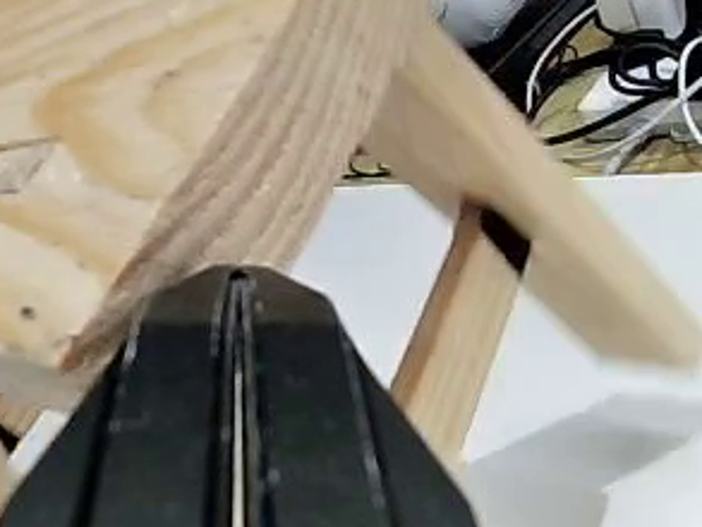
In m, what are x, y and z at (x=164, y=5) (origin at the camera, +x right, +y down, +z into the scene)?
(-0.037, -0.052, 0.141)

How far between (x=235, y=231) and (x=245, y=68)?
0.026m

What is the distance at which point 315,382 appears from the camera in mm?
71

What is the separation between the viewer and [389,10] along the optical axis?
0.144 metres

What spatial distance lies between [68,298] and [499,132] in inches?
5.17

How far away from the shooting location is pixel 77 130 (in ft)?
0.409

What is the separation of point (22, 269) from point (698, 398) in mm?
292

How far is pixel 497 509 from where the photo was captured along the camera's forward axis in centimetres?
31.3

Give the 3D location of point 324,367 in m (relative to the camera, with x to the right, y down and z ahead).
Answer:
(-0.003, 0.010, 0.073)

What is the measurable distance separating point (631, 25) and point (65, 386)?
0.567m

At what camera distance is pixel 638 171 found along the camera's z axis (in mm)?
472

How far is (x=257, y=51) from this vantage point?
0.114 m

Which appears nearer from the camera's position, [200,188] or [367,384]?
[367,384]

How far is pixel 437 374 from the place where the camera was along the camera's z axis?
0.621 feet

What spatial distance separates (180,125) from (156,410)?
0.187 ft

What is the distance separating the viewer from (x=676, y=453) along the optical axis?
30.5 cm

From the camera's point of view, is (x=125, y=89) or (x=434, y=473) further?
(x=125, y=89)

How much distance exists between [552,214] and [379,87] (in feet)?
0.289

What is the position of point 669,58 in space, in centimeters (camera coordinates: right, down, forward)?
(20.7, -13.6, 51.8)

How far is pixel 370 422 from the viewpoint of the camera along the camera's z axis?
0.069m

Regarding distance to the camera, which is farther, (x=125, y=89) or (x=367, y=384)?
(x=125, y=89)
